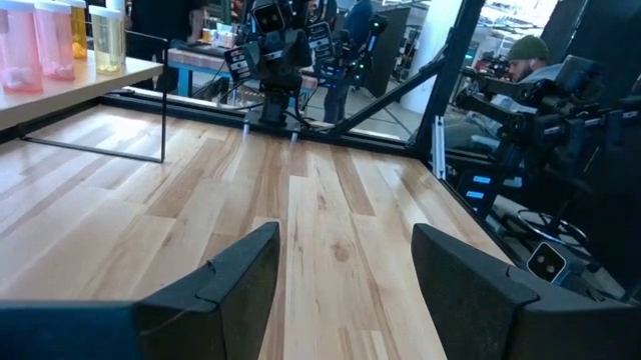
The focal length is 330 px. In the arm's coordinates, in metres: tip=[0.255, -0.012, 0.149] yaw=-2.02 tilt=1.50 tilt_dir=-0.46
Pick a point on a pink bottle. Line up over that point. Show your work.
Pink bottle: pixel (21, 76)
Where the gripper would land: below the picture
Gap right in the picture: about -0.231 m
Gap up in the picture: about 0.150 m
Picture right, in the arm's axes = (cos(yaw), sin(yaw)) = (cos(-2.02), sin(-2.02)) = (-0.434, -0.901)
Picture up, in the arm's axes = (-sin(yaw), cos(yaw)) = (0.901, -0.434)
Move = gap right * picture right + gap up * picture up = -0.231 * (-0.434, -0.901) + 0.150 * (0.901, -0.434) = (0.235, 0.143) m
Goal = tip + move = (0.255, -0.012) + (0.235, 0.143) = (0.490, 0.131) m
Distance to move = sqrt(0.235^2 + 0.143^2) = 0.275 m
Lined up to begin with (within 0.02 m)? 0.275 >= 0.02, so no
